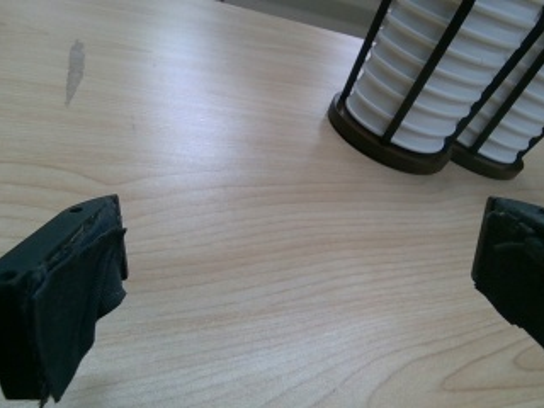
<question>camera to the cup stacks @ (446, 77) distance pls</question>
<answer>Approximately 24.0 centimetres</answer>
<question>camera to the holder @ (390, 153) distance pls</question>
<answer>Approximately 27.0 centimetres</answer>
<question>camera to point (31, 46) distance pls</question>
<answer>Approximately 23.3 centimetres</answer>
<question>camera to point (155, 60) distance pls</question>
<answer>Approximately 28.0 centimetres</answer>
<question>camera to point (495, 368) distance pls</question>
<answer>Approximately 16.7 centimetres</answer>
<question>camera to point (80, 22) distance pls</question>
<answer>Approximately 28.5 centimetres</answer>
